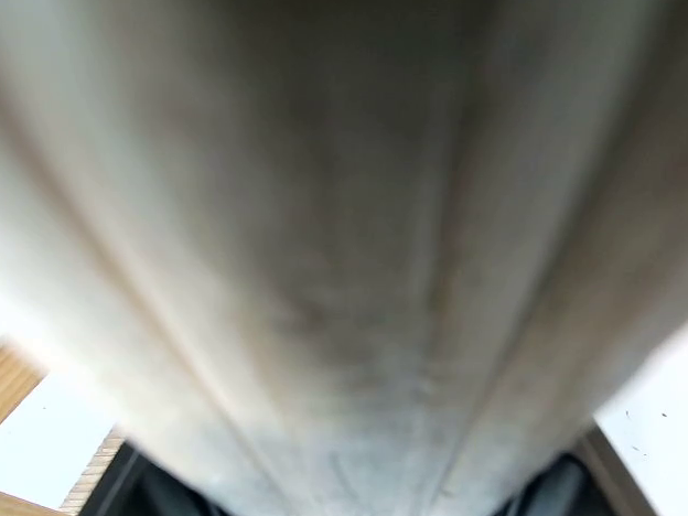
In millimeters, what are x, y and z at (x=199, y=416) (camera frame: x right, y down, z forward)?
(-21, 23, 48)

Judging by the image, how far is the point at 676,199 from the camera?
57 mm

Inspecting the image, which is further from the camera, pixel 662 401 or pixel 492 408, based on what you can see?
pixel 662 401

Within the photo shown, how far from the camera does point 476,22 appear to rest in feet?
0.17

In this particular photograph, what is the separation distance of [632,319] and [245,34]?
81 mm

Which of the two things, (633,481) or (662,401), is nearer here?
(633,481)

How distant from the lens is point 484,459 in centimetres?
6.6

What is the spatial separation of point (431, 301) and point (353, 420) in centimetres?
2.3

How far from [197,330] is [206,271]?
10mm

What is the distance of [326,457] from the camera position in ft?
0.16

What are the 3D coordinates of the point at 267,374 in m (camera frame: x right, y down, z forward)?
(-0.012, 0.018, 0.050)

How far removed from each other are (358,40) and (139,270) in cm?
5.2

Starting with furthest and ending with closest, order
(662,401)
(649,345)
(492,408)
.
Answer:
(662,401), (649,345), (492,408)

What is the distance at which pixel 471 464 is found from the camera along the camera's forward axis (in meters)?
0.07

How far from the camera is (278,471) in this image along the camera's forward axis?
2.42 inches

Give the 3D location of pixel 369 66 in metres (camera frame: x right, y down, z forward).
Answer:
(0.004, -0.029, 0.053)

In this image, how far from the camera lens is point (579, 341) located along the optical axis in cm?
5.3

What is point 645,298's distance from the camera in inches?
2.36

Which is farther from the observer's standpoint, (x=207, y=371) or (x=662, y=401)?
(x=662, y=401)

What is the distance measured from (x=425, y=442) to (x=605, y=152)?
5.5cm

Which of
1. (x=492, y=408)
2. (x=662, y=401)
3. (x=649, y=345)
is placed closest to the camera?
(x=492, y=408)

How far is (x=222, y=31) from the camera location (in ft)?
0.18

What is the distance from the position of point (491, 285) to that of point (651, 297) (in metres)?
0.03
